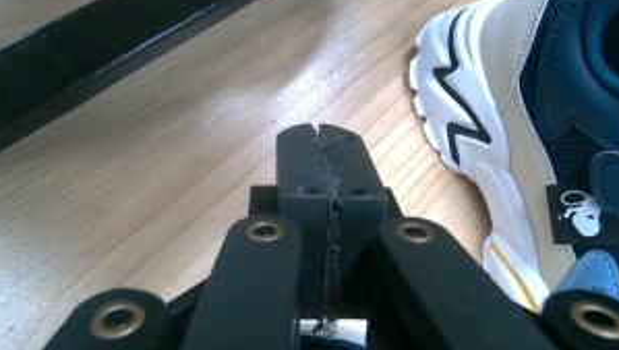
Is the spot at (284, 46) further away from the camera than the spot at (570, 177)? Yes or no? yes
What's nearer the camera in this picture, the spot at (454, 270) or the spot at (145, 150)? the spot at (454, 270)
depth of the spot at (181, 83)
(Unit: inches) 7.3 inches
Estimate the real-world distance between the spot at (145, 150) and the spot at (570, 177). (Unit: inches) 6.1 inches
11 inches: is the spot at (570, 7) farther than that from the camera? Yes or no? no
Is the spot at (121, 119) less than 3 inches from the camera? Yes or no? no
